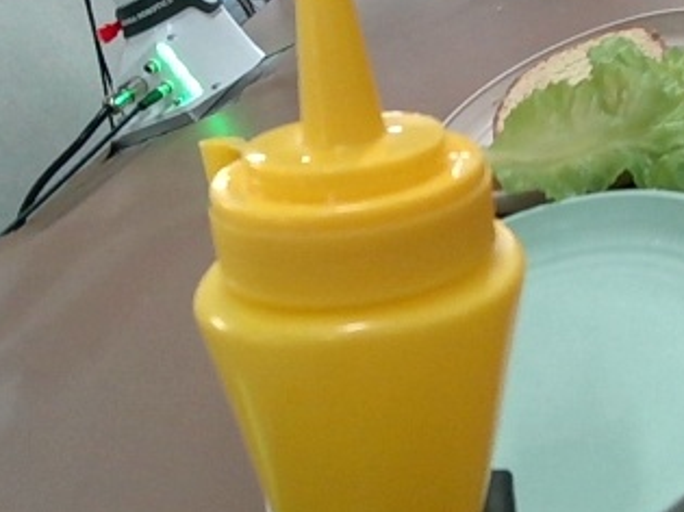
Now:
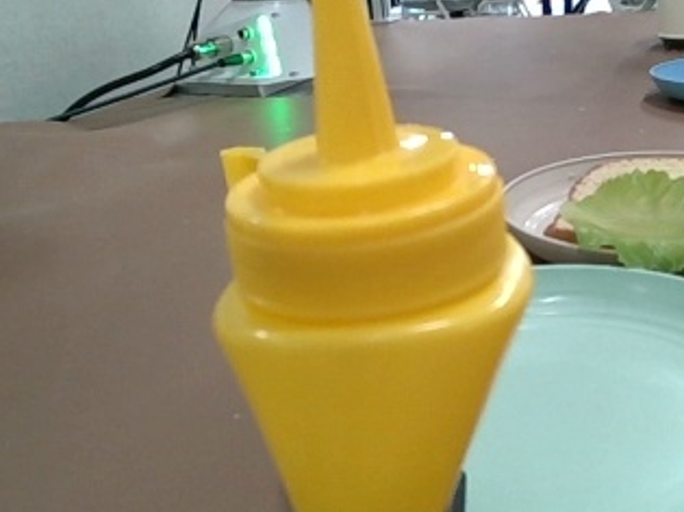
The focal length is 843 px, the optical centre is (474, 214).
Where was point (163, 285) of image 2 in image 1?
[134, 385]
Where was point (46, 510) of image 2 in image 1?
out of view
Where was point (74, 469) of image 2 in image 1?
out of view
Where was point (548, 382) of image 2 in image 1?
[513, 362]
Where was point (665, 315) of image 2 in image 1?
[613, 237]
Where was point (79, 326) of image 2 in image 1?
[64, 465]
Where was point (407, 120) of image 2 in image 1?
hidden
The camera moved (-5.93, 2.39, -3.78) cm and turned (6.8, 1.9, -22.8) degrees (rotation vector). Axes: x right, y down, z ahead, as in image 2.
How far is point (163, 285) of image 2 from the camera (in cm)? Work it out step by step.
Match in image 1: (134, 385)
Lens distortion: small
With the camera's turn undone = (134, 385) rotated by (-6.8, -1.9, 22.8) degrees = (32, 334)
Parallax in x = 32 − 163 = -131 px
Pixels from centre = 32 − 474 = -442 px
Depth = (focal length × move right − pixels from centre × move ahead) / parallax = (843 × (-5.93) − (-442) × (-3.78)) / (-131) = (-4998.99 − 1670.76) / (-131) = -6669.75 / (-131) = 50.9 cm
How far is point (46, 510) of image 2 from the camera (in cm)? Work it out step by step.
Match in image 1: out of view, so can't triangulate
Depth ≈ 30.8 cm
